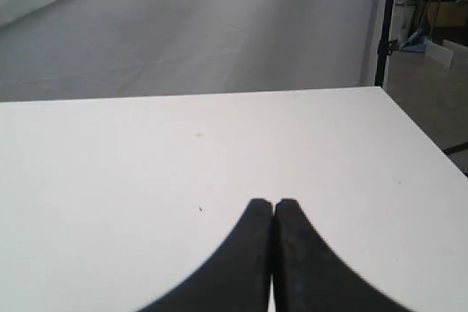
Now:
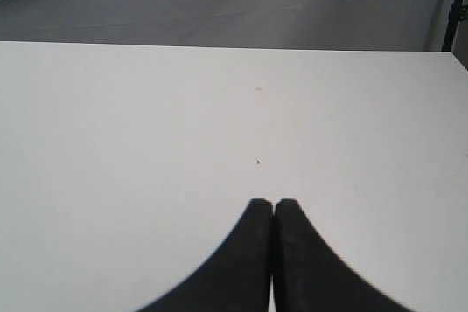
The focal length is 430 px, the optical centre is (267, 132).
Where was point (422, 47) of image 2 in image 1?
[357, 82]
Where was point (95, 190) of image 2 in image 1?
[28, 258]
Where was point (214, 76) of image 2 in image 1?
[154, 126]
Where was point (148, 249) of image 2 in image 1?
out of view
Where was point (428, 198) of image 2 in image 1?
[367, 230]
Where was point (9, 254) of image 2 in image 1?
out of view
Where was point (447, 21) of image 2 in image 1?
[377, 56]
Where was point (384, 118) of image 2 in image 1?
[322, 154]
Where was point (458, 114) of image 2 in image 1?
[390, 145]
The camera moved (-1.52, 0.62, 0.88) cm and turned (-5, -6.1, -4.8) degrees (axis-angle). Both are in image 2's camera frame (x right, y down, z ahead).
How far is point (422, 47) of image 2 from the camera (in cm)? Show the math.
Match in image 1: (357, 82)
Lens distortion: small
With the camera's turn undone = (357, 82) rotated by (5, 6.1, 4.8) degrees = (413, 51)
Parallax in x = 413 - 422 = -9 px, too small to triangulate
Estimated depth ≈ 111.4 cm
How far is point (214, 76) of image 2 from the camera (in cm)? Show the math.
Match in image 1: (154, 126)
Lens distortion: small
With the camera's turn undone = (154, 126) rotated by (5, 6.1, 4.8) degrees = (204, 81)
Parallax in x = 204 - 214 = -10 px
Pixels from centre = 204 - 267 = -63 px
Depth = (focal length · move right - pixels from centre · move ahead) / parallax = (430 · (-1.52) - (-63) · 0.88) / (-10) = (-653.6 - (-55.44)) / (-10) = -598.16 / (-10) = 59.8 cm
